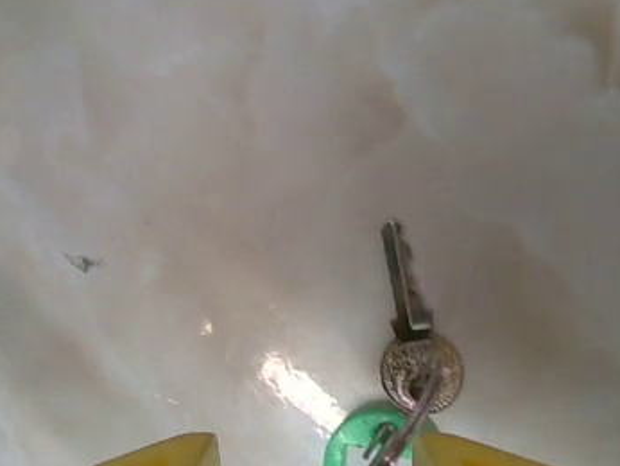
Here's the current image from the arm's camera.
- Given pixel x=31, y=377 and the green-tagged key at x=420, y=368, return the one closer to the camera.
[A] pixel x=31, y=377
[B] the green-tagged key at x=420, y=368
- B
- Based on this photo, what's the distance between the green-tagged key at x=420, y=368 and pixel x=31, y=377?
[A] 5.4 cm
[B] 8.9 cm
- B
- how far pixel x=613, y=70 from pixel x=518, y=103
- 1.6 cm
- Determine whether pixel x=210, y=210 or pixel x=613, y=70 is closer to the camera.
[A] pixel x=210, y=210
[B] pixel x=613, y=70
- B
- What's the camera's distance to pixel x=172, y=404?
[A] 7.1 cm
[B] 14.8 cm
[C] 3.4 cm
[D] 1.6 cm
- B
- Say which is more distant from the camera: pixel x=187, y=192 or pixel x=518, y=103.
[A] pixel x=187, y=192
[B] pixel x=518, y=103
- A
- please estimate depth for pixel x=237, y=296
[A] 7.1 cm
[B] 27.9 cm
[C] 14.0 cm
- C
